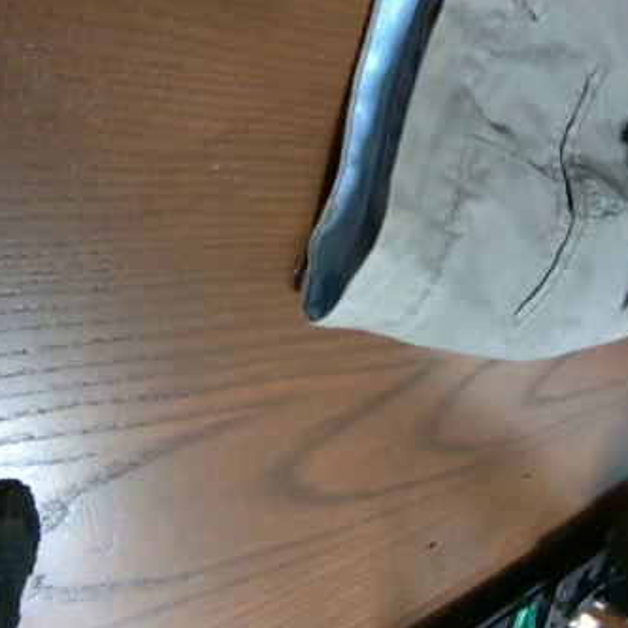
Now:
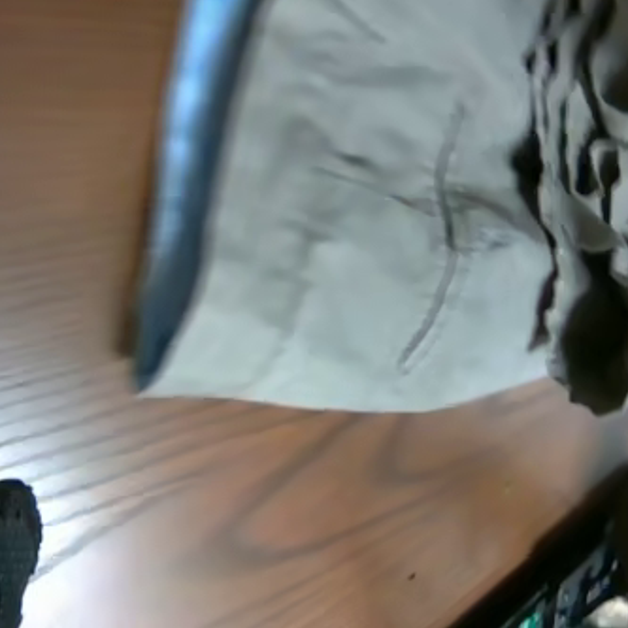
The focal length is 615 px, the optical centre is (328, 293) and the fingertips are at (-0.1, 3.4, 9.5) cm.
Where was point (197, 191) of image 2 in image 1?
[376, 148]
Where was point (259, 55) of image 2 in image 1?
[436, 30]
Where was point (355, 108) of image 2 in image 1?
[505, 81]
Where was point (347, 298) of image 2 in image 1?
[485, 251]
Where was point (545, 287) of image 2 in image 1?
out of view
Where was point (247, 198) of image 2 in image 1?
[419, 158]
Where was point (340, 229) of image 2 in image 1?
[486, 188]
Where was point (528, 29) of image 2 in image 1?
out of view
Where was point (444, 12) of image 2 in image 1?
out of view
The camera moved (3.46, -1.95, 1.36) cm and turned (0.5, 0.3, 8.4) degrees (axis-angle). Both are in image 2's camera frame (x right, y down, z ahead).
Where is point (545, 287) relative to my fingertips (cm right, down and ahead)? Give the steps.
Match in image 1: out of view, so can't triangulate
Estimated depth ~ 30.6 cm
Right of the camera = (x - centre x) * depth / focal length = (545 - 328) * 30.6 / 615 = 10.8 cm
Down from the camera = (y - centre y) * depth / focal length = (287 - 293) * 30.6 / 615 = -0.3 cm
Offset = (right, down, depth) - fingertips = (10.8, -0.3, 30.6) - (-0.1, 3.4, 9.5) = (10.9, -3.7, 21.1) cm
If I closed now, would that point be between the fingertips? no
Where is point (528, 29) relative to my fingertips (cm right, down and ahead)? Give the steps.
Match in image 1: out of view, so can't triangulate
Estimated depth ~ 28.4 cm
Right of the camera = (x - centre x) * depth / focal length = (528 - 328) * 28.4 / 615 = 9.2 cm
Down from the camera = (y - centre y) * depth / focal length = (29 - 293) * 28.4 / 615 = -12.2 cm
Offset = (right, down, depth) - fingertips = (9.2, -12.2, 28.4) - (-0.1, 3.4, 9.5) = (9.3, -15.6, 18.9) cm
If I closed now, would that point be between the fingertips? no
